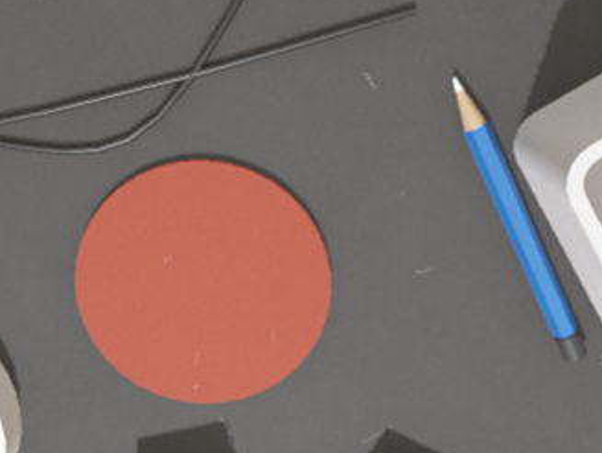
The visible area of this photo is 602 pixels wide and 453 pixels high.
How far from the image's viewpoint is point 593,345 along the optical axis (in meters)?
0.37

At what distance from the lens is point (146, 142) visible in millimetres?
345

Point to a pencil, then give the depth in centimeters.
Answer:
[520, 229], 34.8 centimeters

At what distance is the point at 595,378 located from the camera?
14.79 inches

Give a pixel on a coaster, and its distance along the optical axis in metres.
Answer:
(203, 280), 0.356 metres

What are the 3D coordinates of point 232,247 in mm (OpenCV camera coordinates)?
(-27, 9, 353)

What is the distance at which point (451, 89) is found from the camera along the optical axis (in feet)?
1.12

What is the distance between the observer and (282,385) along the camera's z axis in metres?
0.37

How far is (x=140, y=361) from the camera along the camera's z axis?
36.5cm

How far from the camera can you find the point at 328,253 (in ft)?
1.18

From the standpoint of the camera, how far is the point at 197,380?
14.48 inches
